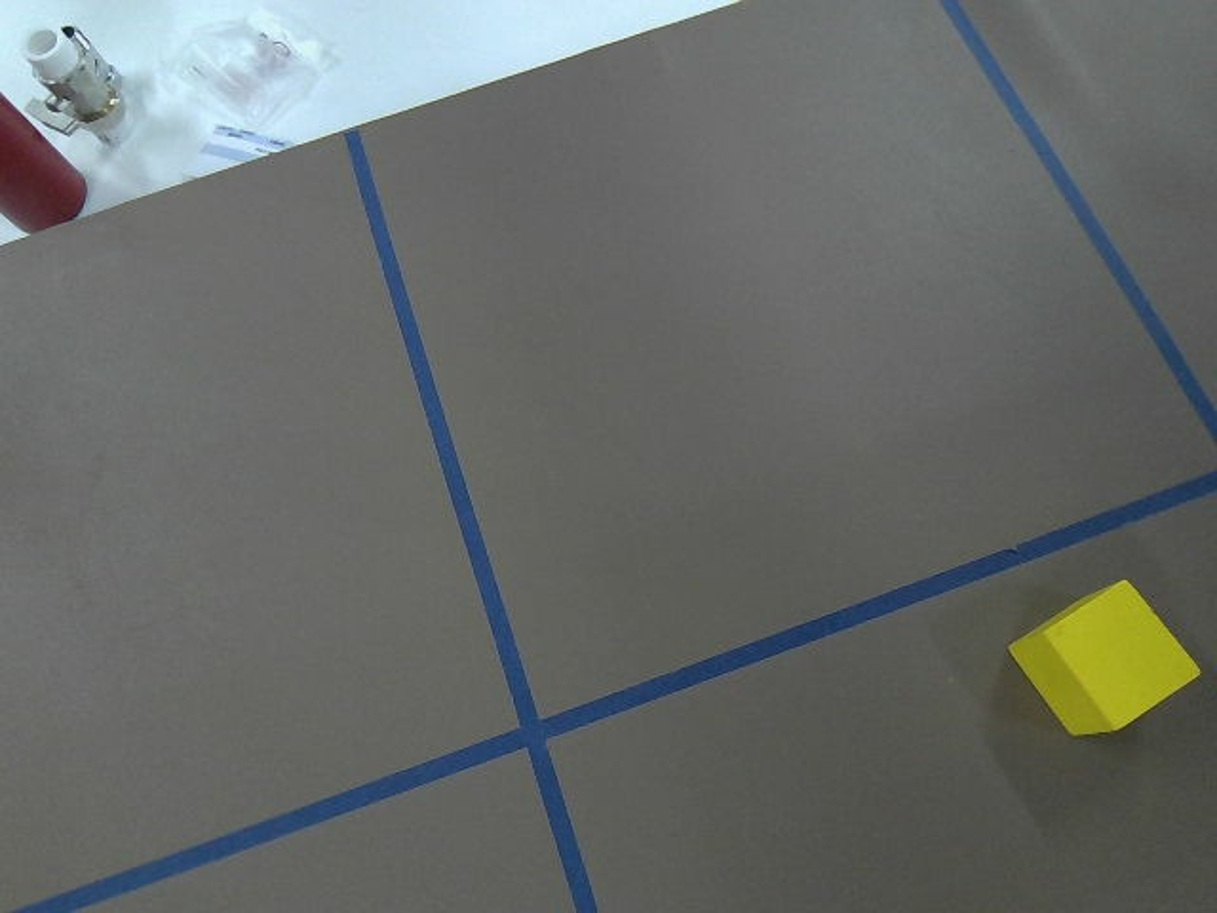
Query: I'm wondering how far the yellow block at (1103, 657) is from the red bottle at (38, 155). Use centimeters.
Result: Approximately 72.0 centimeters.
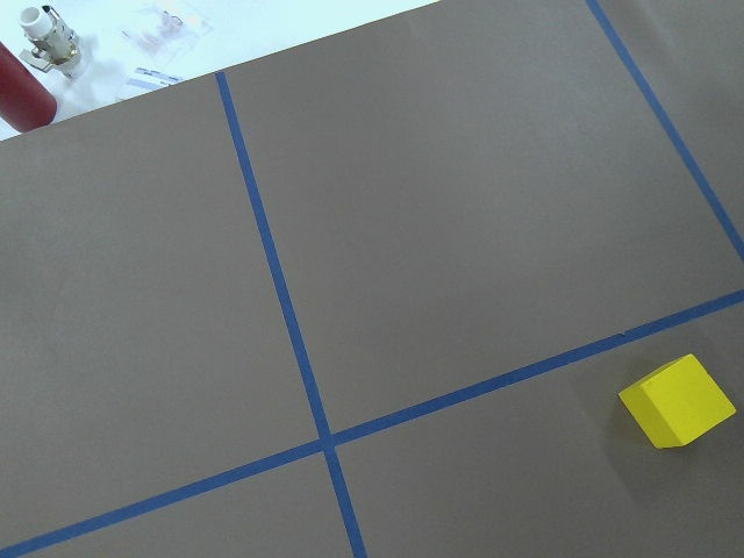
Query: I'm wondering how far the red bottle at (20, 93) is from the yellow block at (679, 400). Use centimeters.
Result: Approximately 71.9 centimeters.
